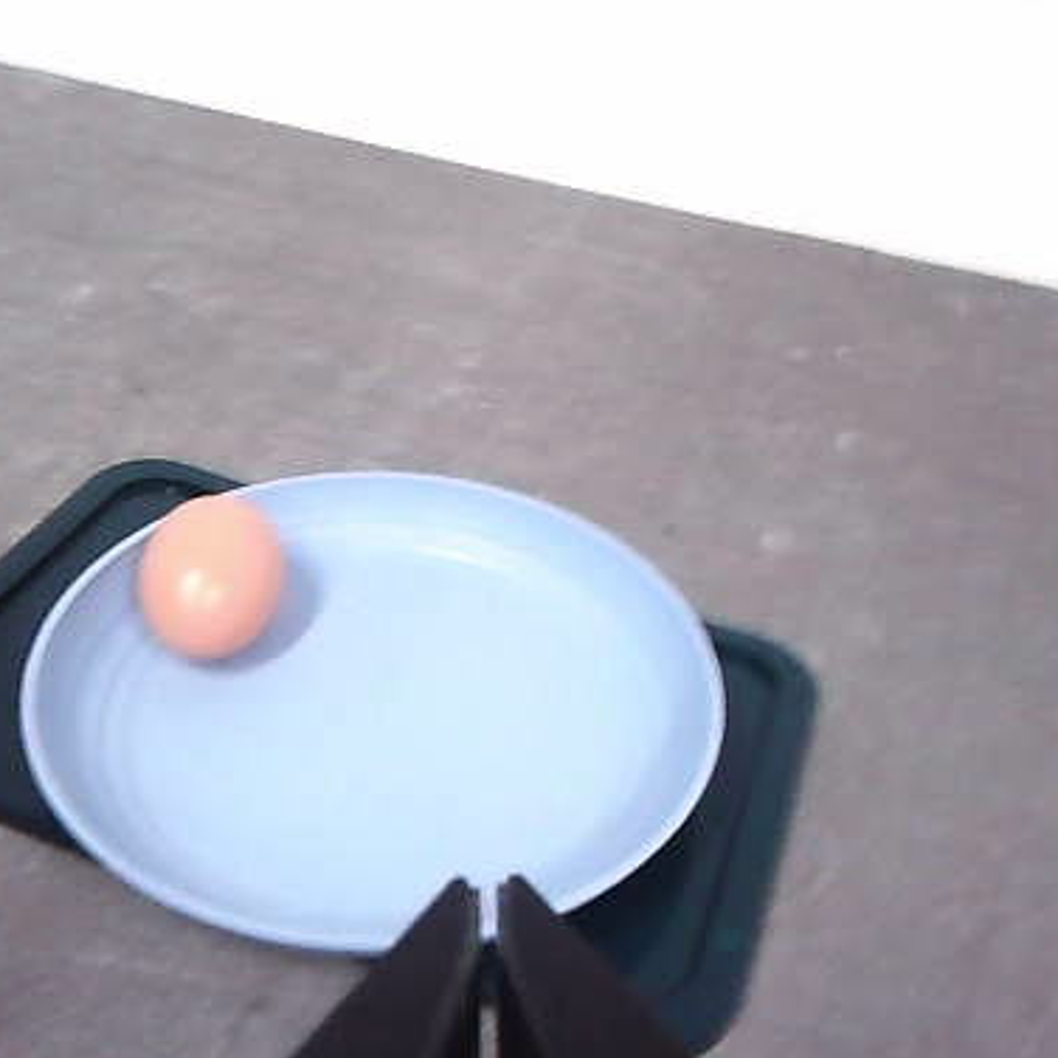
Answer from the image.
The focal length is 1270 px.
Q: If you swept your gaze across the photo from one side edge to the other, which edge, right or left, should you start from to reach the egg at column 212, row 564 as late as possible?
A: right
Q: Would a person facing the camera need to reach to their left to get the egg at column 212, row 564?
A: no
